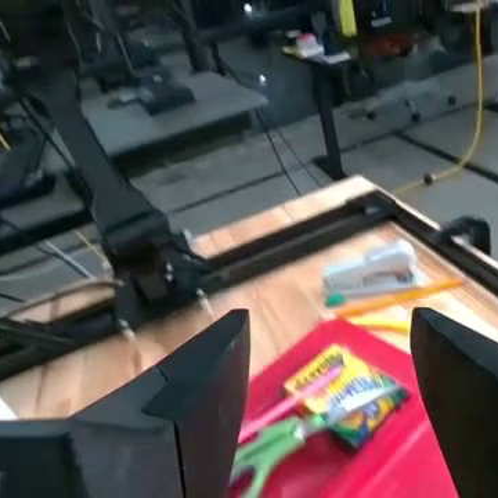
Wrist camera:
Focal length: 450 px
Q1. Tell me how far the end effector's fingertips are from the thin pink pencil at pixel (287, 406).
A1. 32.9 centimetres.

